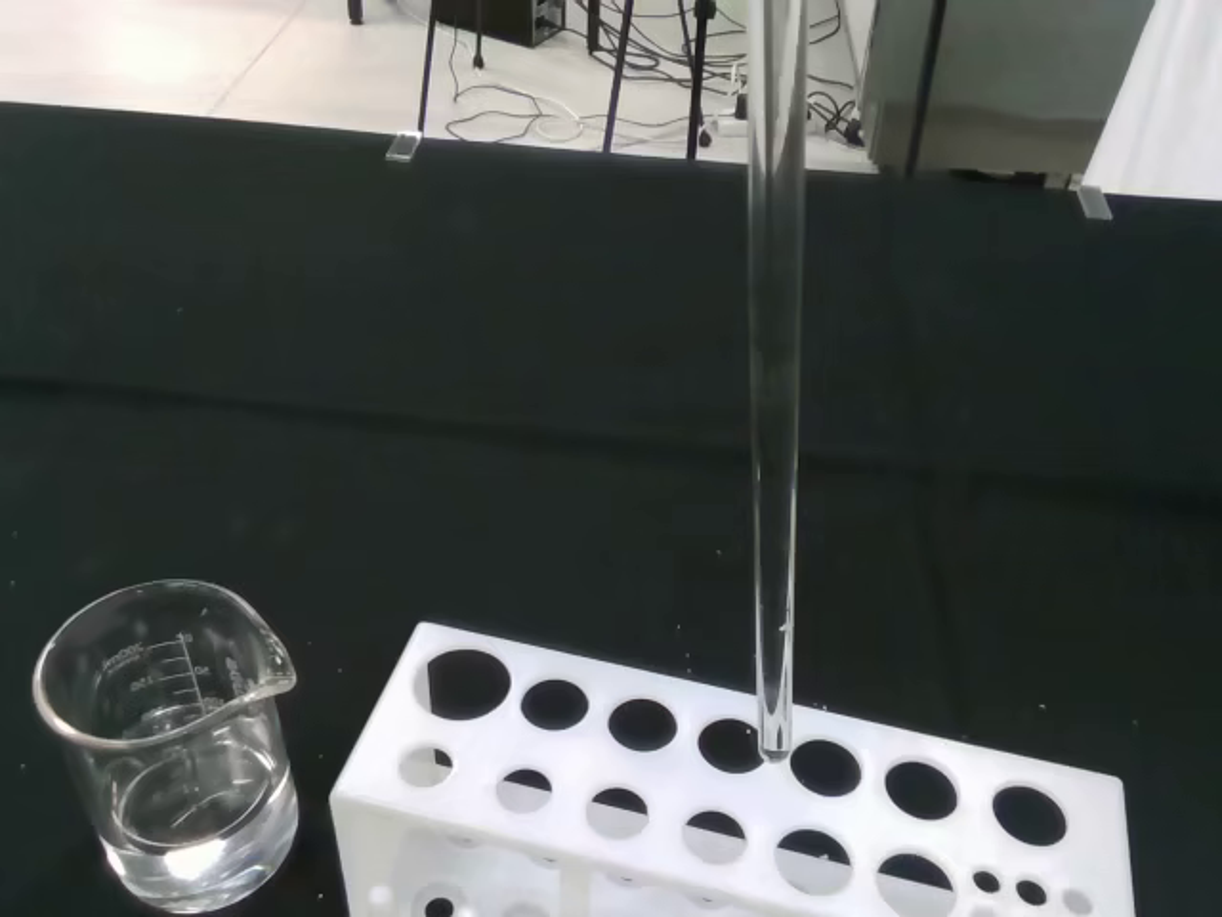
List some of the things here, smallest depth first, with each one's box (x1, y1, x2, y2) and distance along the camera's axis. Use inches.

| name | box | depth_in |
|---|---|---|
| white test tube rack | [330, 625, 1134, 917] | 13.6 |
| glass beaker | [32, 581, 298, 913] | 16.3 |

